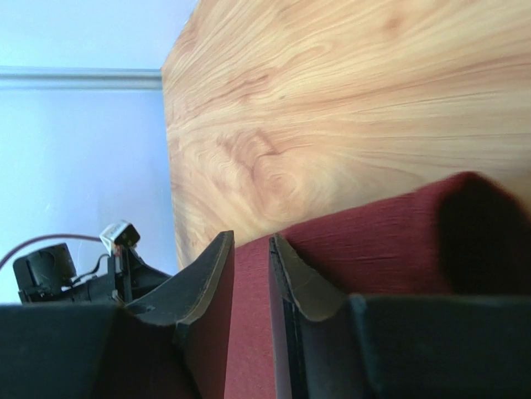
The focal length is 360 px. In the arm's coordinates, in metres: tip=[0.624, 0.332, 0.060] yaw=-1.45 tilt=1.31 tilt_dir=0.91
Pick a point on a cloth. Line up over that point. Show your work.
Cloth: pixel (446, 239)
Spot straight below the gripper: (325, 231)
Offset right in the image ≈ 0.072 m
Offset up in the image ≈ 0.014 m (measured parallel to the ground, though from here the point appears below the landing spot)
Image right, in the arm's axes = (cos(yaw), sin(yaw)) = (cos(-1.45), sin(-1.45)) = (0.121, -0.993)
Image up, in the arm's axes = (-sin(yaw), cos(yaw)) = (0.993, 0.121)
Move = offset right * image right + offset up * image up = 0.072 * (0.121, -0.993) + 0.014 * (0.993, 0.121) = (0.023, -0.070) m
Goal = tip + move = (0.624, 0.332) + (0.023, -0.070) = (0.647, 0.262) m
Length of the move = sqrt(0.023^2 + (-0.070)^2) = 0.074 m
Lined up to begin with (within 0.02 m)? 0.074 >= 0.02, so no
